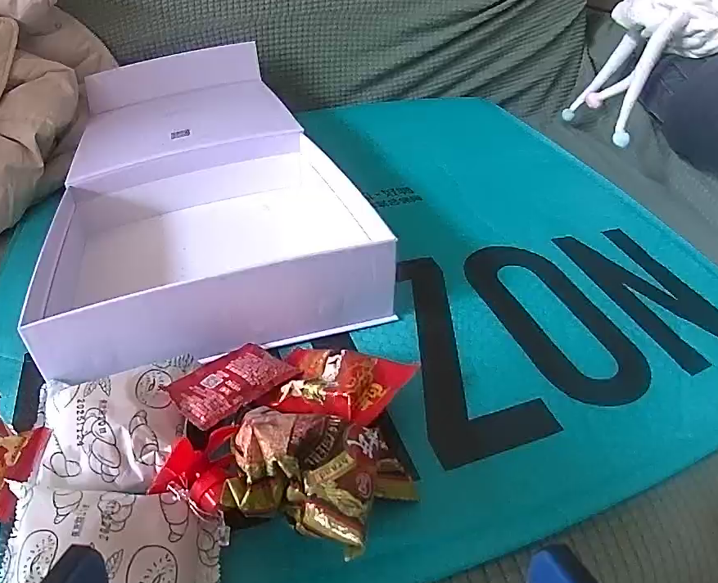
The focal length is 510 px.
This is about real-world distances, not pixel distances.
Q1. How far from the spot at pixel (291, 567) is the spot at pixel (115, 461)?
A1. Around 9.5 centimeters

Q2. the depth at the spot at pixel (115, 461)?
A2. Around 20.1 centimeters

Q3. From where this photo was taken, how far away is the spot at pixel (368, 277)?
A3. Around 29.5 centimeters

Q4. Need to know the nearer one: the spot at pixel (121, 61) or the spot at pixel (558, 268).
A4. The spot at pixel (558, 268)

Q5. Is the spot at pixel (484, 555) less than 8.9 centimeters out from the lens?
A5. No

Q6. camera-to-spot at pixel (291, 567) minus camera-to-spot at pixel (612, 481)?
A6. Around -3.1 centimeters

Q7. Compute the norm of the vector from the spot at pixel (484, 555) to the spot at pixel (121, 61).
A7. Around 70.3 centimeters

